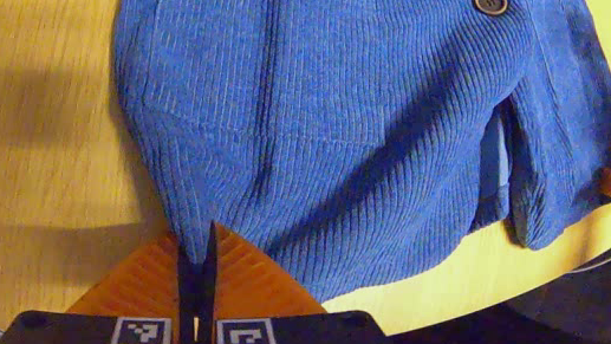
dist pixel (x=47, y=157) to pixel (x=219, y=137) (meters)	0.078
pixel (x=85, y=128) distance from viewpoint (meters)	0.143
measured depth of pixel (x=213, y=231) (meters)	0.143
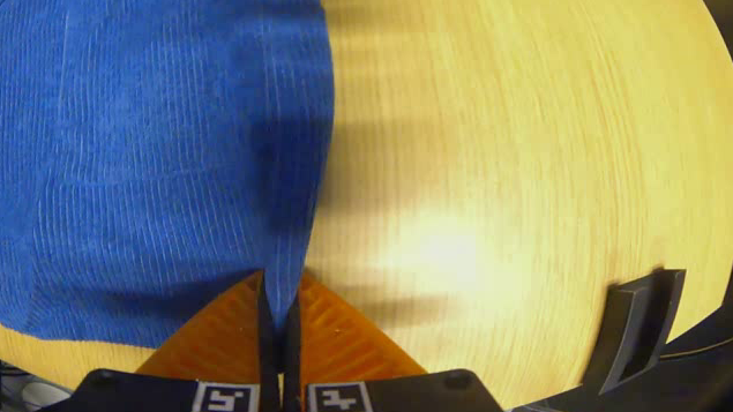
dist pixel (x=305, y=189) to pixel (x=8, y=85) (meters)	0.171
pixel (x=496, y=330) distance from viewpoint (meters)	0.146
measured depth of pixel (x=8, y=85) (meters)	0.114
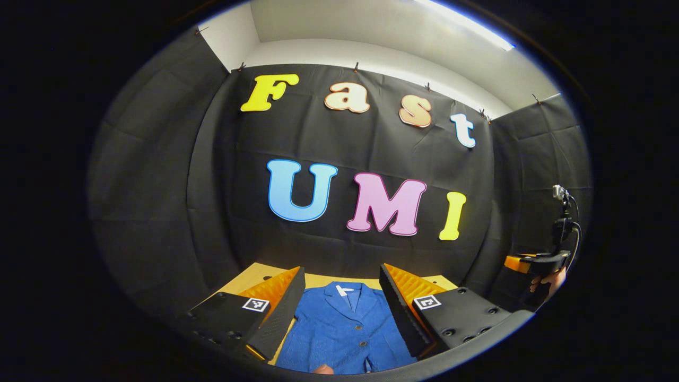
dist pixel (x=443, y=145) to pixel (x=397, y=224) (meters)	0.572
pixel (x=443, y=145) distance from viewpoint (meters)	0.791
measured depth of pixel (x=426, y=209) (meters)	0.796
